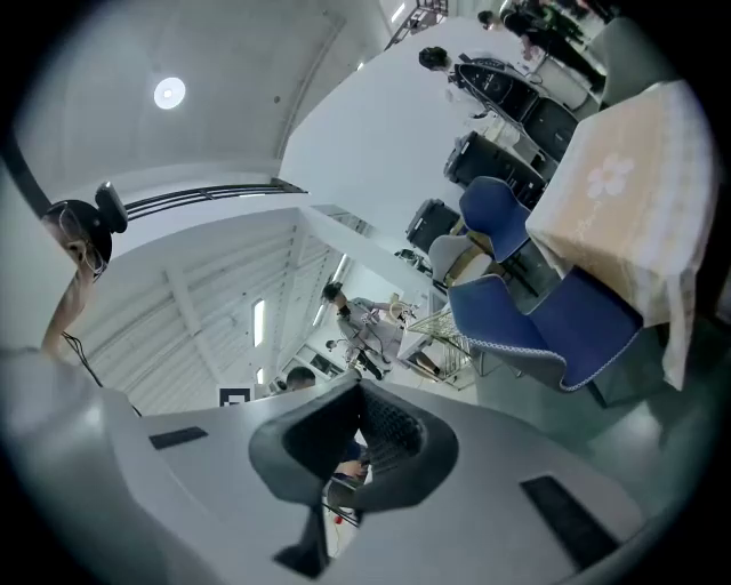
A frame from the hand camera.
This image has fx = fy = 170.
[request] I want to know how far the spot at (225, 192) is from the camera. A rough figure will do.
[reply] 6 feet
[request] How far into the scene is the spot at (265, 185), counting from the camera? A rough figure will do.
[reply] 8 feet
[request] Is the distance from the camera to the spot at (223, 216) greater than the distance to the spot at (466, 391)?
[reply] no
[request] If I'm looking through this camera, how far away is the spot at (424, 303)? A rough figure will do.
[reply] 6 feet
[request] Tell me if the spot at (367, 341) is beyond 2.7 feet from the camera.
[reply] yes
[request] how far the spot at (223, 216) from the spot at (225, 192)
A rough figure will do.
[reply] 4 feet
